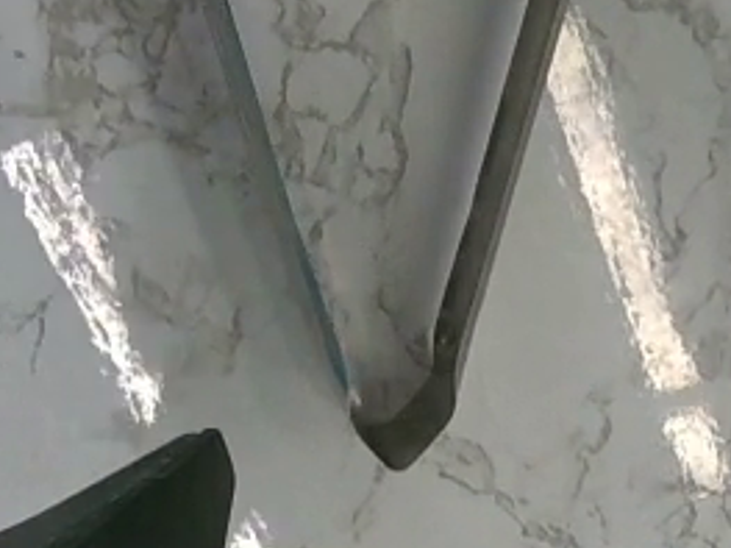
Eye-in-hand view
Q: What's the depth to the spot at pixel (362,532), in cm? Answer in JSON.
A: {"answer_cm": 25}
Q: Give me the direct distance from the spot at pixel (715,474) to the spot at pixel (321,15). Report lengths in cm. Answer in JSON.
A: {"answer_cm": 14}
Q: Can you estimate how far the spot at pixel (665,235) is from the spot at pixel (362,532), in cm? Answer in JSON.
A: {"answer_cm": 10}
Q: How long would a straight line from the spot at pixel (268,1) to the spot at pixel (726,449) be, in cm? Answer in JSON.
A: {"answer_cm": 15}
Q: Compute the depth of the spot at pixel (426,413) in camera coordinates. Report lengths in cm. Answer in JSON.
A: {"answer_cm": 24}
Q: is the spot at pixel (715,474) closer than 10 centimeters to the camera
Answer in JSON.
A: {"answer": false}
